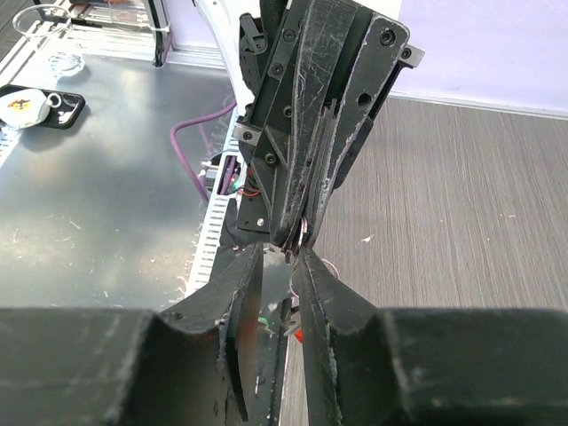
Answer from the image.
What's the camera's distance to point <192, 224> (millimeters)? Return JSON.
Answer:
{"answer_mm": 503}
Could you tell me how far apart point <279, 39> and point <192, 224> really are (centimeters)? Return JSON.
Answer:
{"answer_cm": 36.1}
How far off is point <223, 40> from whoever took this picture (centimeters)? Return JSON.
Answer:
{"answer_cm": 41.0}
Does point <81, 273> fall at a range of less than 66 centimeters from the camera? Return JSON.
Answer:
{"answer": true}
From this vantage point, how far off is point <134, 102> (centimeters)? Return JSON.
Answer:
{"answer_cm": 62.2}
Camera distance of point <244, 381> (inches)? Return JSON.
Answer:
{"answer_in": 3.7}
